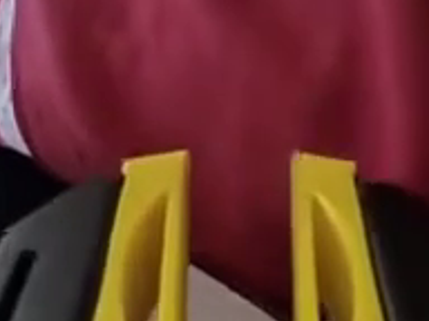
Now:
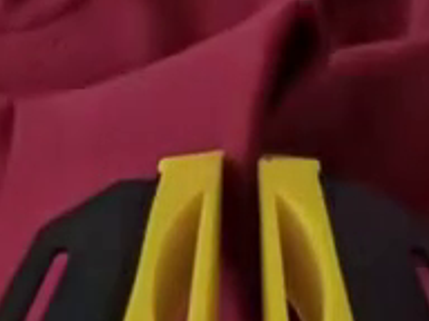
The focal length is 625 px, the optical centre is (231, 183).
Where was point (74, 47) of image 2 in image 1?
out of view
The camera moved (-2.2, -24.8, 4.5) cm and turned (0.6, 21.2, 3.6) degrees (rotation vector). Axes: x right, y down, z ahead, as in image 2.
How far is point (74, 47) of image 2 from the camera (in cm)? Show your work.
Same point in image 1: out of view, so can't triangulate
Depth ≈ 30.0 cm
